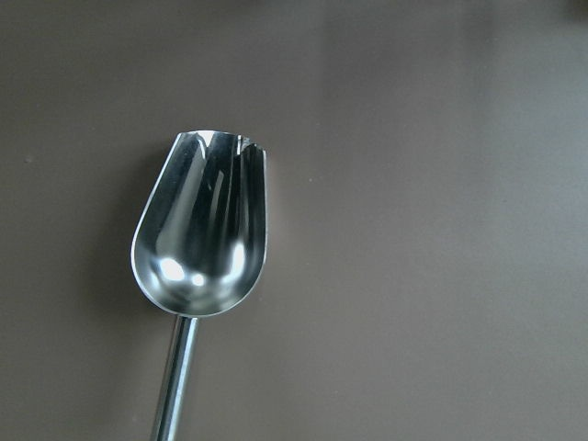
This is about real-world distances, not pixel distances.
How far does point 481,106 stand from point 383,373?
236 mm

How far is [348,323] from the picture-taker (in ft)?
1.15

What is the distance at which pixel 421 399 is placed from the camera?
0.35m

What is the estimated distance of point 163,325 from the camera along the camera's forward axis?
352mm

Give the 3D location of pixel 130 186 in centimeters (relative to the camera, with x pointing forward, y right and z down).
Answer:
(35.3, -13.6, -2.7)

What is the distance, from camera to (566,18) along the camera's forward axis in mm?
352

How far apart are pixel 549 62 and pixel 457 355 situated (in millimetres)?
255

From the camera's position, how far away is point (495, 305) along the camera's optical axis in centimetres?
35.2

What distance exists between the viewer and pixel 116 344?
1.155 feet

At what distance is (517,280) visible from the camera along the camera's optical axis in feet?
1.16

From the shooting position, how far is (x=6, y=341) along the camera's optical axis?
0.35 m

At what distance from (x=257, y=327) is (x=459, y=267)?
17.5 cm

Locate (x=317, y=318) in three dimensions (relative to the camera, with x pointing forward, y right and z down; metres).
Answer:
(0.352, 0.018, 0.082)

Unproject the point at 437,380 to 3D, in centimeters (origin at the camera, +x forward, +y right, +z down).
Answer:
(35.2, 11.8, 13.4)

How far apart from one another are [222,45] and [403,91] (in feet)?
0.51

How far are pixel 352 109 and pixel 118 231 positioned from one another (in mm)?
218

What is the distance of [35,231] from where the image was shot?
352 millimetres

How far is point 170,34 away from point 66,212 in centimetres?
17.1
